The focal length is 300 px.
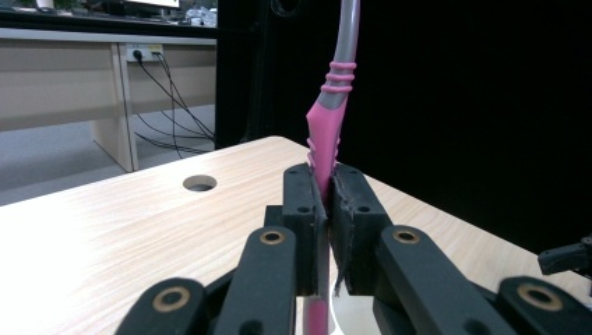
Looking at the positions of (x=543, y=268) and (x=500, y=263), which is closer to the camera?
(x=543, y=268)

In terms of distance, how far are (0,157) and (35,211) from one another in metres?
1.87

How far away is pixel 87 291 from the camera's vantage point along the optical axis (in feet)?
0.89

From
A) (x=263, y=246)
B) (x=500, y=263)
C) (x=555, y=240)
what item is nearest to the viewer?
(x=263, y=246)

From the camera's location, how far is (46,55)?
1219 millimetres

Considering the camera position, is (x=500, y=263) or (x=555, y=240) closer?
(x=500, y=263)

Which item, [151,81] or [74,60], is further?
[151,81]

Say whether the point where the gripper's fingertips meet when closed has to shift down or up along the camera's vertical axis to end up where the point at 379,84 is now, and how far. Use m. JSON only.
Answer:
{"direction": "up", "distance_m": 0.243}

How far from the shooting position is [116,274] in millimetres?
291

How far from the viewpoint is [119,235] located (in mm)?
340

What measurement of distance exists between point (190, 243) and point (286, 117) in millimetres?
973

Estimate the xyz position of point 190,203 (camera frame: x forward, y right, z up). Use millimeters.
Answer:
(411, -143, -48)

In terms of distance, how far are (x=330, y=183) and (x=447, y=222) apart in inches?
16.51

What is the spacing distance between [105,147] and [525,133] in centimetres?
205.3

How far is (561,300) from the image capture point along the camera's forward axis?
53 millimetres

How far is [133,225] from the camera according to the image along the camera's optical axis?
1.170ft

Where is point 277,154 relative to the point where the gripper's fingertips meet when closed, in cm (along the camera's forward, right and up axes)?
(47.5, -4.6, 3.4)

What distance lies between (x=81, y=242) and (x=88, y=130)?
2182 mm

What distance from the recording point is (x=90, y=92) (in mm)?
1377

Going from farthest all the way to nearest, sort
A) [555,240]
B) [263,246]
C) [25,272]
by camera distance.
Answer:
[555,240], [25,272], [263,246]

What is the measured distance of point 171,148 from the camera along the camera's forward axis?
6.467ft

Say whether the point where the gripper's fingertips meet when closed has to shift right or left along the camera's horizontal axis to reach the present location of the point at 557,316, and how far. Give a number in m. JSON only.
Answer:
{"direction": "right", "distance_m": 0.034}

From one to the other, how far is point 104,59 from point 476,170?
153.4 cm

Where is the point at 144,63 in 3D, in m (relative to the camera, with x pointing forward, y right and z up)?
(1.486, -0.748, 0.515)

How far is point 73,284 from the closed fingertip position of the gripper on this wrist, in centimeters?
28.7

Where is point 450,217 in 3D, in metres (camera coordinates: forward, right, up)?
(0.467, 0.238, -0.076)

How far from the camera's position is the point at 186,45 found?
160.2cm
